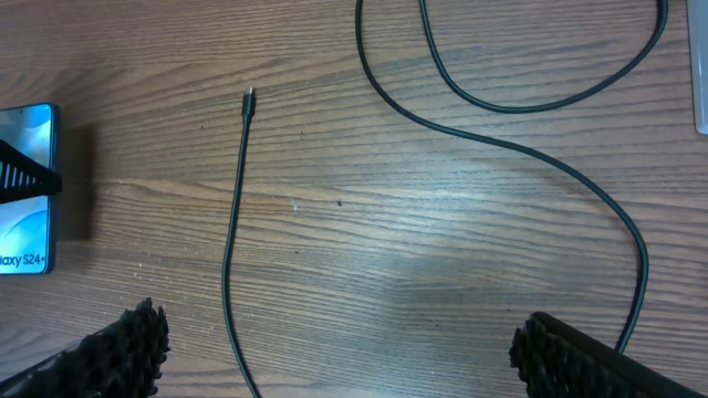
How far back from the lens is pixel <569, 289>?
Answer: I'd say 259mm.
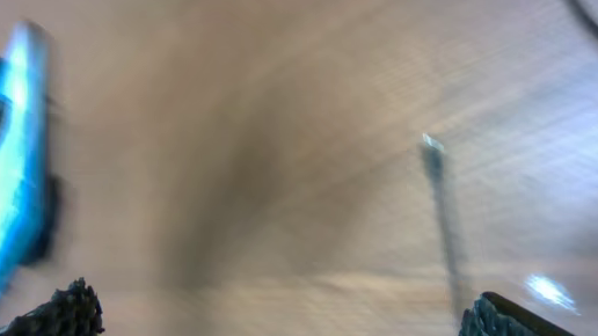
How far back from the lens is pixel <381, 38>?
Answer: I'd say 310mm.
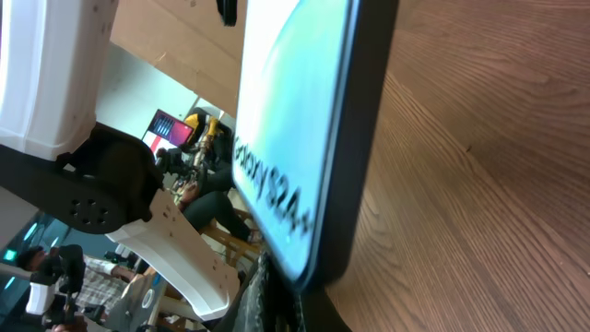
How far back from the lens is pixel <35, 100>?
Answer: I'd say 206mm.
